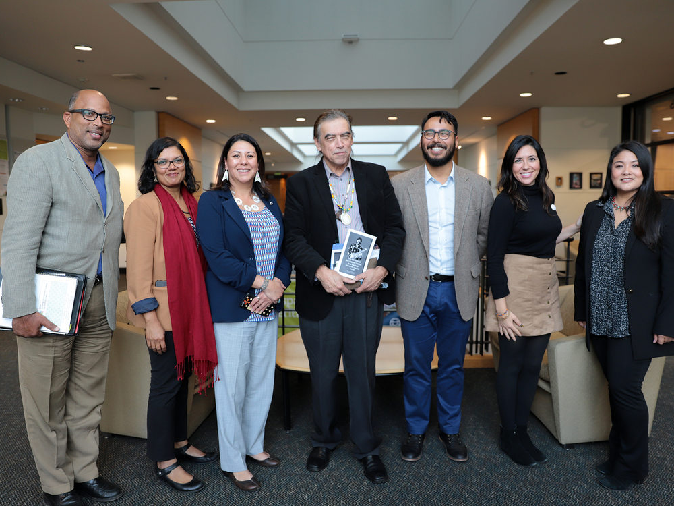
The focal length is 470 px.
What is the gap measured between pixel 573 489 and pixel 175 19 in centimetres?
605

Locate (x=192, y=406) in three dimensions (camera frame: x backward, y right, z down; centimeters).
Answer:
(-295, -91, 97)

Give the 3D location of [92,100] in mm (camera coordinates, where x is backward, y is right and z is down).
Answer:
(-2145, -1123, -697)

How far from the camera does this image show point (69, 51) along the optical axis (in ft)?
18.8

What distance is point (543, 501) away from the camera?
2.29m

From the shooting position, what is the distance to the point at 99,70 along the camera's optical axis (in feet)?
21.7

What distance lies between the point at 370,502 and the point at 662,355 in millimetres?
1648

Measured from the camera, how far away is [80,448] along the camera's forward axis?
2331 mm

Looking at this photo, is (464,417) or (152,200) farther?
(464,417)

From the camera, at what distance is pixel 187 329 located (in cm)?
233

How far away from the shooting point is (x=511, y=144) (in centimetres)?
256

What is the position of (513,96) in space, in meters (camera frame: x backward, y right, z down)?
(-8.32, 3.18, -2.80)

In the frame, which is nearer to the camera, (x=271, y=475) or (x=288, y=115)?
(x=271, y=475)

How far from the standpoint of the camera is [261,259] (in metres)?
2.38

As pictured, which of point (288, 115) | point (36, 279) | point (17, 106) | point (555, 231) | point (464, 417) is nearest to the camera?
point (36, 279)

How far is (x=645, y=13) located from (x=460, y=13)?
4188 millimetres

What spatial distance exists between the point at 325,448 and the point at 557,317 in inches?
59.4

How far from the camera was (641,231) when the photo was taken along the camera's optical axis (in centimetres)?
225

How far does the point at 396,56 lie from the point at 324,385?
25.3 feet

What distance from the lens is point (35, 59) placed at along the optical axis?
6.02 metres

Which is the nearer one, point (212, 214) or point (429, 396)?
point (212, 214)

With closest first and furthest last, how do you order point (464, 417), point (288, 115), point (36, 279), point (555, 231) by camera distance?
1. point (36, 279)
2. point (555, 231)
3. point (464, 417)
4. point (288, 115)

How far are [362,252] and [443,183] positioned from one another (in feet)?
2.18
